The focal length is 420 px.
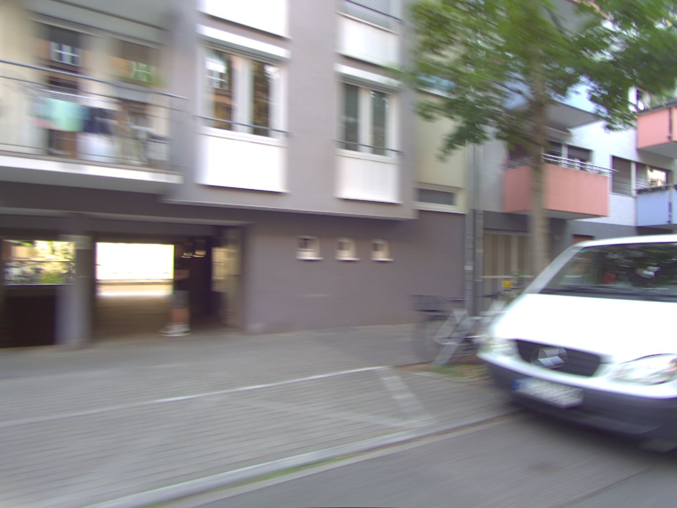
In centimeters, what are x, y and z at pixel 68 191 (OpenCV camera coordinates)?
(-418, -93, 661)

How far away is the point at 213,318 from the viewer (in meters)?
9.81

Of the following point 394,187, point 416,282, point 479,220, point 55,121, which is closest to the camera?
point 55,121

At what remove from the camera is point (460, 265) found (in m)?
10.6

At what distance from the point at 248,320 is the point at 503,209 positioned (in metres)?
7.39

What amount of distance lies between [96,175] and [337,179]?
4234mm

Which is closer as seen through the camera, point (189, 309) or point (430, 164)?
point (430, 164)

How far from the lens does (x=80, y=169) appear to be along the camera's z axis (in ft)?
18.5

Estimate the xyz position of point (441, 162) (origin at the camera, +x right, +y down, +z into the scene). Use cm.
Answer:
(257, -219, 1031)

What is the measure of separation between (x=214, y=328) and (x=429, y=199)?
19.1 feet

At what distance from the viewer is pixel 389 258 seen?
9.53m

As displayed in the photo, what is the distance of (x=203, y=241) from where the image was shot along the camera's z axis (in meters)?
12.2

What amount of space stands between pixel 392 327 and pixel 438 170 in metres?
4.07

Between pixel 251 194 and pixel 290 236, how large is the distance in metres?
1.24

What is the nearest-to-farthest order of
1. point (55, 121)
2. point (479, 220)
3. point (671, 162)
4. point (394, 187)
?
point (55, 121) < point (394, 187) < point (479, 220) < point (671, 162)

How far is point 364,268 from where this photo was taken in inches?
360

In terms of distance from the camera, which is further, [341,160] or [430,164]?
[430,164]

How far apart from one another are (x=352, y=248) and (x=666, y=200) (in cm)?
1167

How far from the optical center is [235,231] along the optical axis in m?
8.84

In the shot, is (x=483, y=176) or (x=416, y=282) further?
(x=483, y=176)

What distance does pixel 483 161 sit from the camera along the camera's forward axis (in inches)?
435

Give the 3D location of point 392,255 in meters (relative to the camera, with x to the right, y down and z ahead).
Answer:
(1.25, 0.02, 9.57)

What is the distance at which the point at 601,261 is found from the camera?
17.1ft
